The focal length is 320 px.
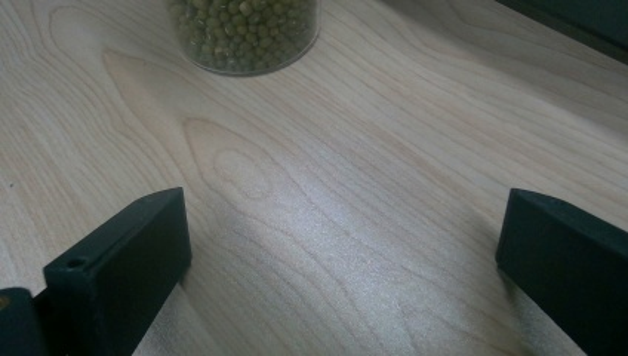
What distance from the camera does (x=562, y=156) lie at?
9.4cm

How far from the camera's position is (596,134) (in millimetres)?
97

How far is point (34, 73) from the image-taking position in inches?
4.51

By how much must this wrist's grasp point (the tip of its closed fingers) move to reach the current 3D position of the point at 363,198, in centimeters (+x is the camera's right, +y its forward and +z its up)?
(0.7, -1.1, 0.0)

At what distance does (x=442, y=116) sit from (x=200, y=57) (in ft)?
0.28

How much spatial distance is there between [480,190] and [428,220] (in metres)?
0.02

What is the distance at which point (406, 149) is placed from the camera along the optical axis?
0.10m

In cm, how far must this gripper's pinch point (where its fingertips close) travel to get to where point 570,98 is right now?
8.9

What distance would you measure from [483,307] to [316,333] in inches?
1.58

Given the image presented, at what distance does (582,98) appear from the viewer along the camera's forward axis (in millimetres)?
112

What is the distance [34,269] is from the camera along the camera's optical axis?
0.272 ft

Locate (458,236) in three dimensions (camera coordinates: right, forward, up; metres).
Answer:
(0.040, 0.089, -0.016)

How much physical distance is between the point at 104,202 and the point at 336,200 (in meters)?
0.07

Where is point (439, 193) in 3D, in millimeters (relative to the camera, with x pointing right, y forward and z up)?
(40, 101, -5)

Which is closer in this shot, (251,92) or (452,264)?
(452,264)

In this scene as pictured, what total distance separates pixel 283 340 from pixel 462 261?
5.0 cm

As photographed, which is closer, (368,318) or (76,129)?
(368,318)

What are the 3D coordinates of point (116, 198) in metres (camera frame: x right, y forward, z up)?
(-0.056, 0.092, -0.006)

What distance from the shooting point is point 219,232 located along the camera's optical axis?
0.09 meters

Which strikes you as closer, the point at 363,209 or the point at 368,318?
the point at 368,318

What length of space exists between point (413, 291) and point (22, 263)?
0.343ft

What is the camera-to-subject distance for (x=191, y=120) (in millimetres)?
102

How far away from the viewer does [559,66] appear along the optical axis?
0.12 meters

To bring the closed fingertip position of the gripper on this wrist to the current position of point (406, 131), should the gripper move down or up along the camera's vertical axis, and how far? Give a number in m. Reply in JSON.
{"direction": "up", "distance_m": 0.021}

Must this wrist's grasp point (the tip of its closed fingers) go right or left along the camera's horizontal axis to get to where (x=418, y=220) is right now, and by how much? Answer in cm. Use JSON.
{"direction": "right", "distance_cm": 2.3}
